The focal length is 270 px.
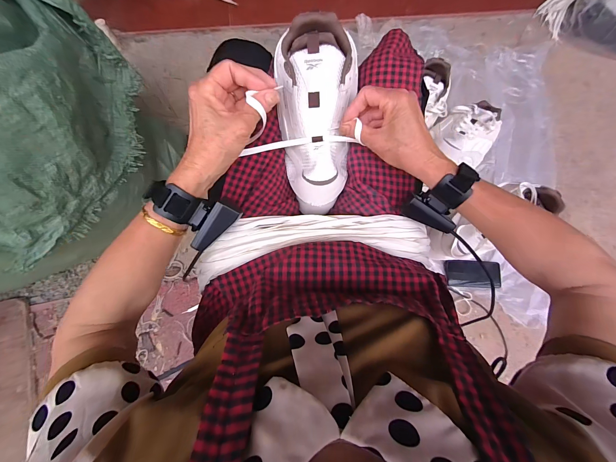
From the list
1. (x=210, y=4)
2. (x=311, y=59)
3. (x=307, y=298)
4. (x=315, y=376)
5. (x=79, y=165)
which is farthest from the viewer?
(x=210, y=4)

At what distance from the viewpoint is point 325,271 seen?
31.7 centimetres

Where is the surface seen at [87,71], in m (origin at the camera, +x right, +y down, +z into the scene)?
(-0.416, -0.300, 0.510)

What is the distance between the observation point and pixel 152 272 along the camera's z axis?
1.000 feet

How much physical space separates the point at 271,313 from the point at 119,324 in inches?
6.72

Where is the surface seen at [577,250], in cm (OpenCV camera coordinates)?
(26.5, 1.9, 26.6)

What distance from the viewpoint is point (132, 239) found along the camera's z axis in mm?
287

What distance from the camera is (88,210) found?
517 millimetres

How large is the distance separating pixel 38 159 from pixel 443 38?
104.6 centimetres

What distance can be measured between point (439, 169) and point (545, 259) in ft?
0.47

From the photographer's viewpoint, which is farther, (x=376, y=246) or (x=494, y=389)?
(x=376, y=246)

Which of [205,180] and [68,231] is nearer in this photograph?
[205,180]

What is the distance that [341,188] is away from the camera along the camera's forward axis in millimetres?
416

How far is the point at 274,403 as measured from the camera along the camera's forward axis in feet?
0.58

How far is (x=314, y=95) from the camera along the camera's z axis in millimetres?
360

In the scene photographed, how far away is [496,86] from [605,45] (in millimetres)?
362

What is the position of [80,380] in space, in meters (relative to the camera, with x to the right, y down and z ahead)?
(-0.186, 0.122, 0.221)

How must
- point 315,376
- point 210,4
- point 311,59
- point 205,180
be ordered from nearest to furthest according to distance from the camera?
point 315,376
point 205,180
point 311,59
point 210,4

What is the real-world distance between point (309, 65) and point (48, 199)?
0.47m

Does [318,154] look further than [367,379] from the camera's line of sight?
Yes

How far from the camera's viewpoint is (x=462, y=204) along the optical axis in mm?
318

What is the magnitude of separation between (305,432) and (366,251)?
0.22 m

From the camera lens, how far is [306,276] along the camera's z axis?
0.32 meters
